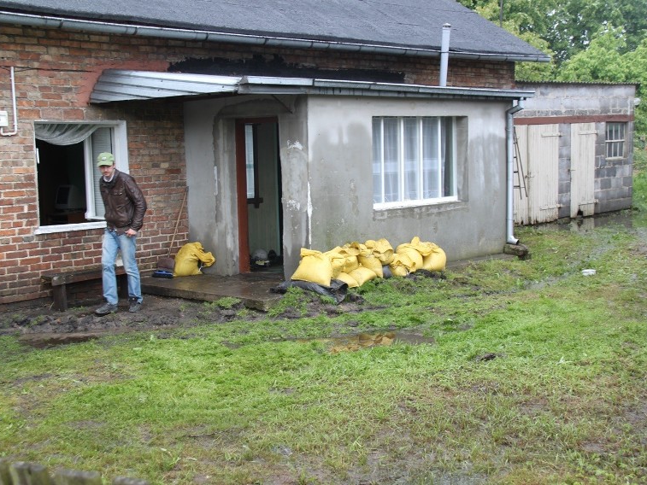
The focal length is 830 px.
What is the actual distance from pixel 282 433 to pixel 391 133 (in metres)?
7.48

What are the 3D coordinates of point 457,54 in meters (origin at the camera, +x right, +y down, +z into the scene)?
(2.47, -3.46, 15.20)

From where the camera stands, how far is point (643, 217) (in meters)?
19.9

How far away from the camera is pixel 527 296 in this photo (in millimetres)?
10542

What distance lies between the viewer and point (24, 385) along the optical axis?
701cm

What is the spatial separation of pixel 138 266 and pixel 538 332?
19.6ft

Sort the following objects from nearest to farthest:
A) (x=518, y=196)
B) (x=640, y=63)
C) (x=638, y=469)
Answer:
(x=638, y=469) < (x=518, y=196) < (x=640, y=63)

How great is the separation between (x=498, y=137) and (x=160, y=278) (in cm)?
625

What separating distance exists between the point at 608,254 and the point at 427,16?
6041 mm

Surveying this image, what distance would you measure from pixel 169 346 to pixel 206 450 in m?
2.93

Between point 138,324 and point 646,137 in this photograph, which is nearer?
point 138,324

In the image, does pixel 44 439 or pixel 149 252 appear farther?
pixel 149 252

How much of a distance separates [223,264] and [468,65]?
7127 millimetres

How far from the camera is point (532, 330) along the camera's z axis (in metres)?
8.41

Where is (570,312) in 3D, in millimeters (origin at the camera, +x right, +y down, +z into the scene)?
(2767, 790, 9278)

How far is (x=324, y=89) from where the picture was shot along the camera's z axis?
1058 centimetres

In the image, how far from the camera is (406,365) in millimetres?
7277

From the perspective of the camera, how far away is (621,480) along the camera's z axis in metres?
4.91

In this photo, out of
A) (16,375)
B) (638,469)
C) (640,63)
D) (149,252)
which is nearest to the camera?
(638,469)

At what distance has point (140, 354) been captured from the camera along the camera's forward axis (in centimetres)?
794

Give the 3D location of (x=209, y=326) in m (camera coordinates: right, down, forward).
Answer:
(-1.28, 0.95, 9.28)

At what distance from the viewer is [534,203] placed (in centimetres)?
1831

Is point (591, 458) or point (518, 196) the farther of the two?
point (518, 196)
